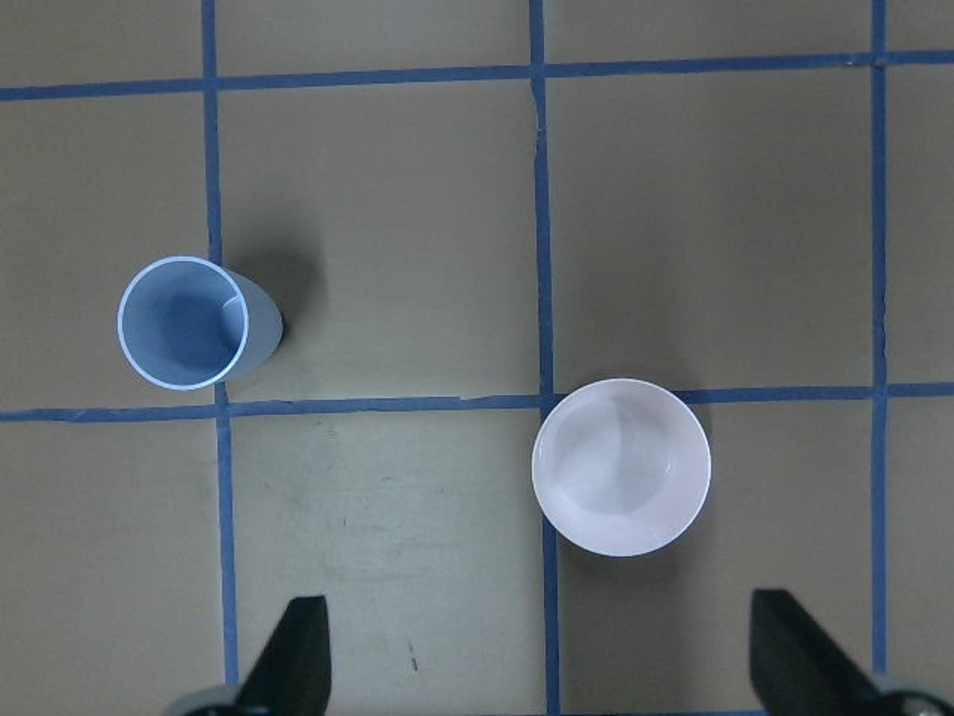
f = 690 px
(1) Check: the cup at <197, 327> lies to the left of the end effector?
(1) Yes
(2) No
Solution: 1
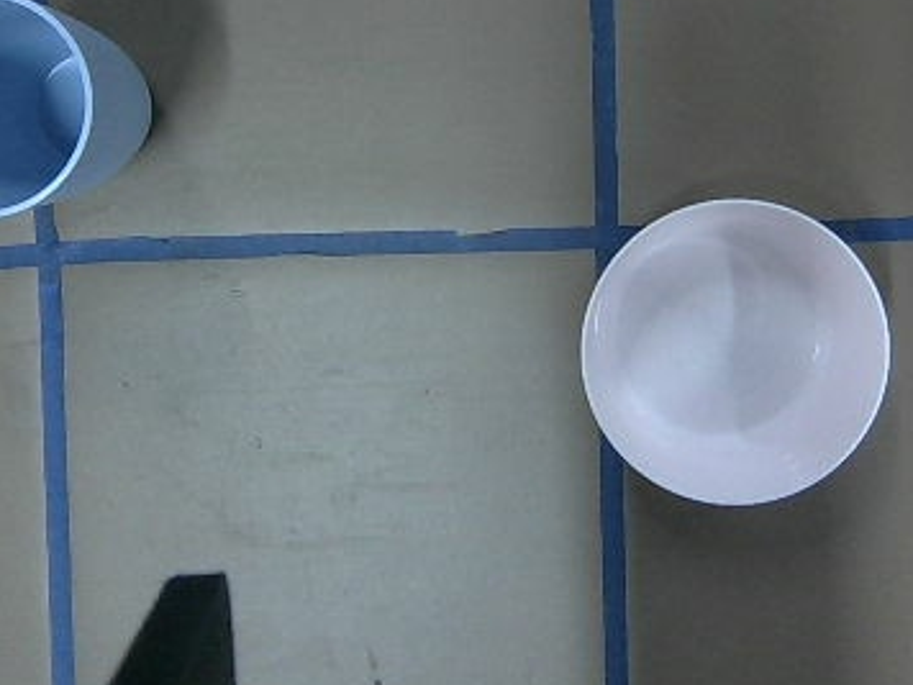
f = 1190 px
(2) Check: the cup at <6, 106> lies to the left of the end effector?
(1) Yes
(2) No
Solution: 1
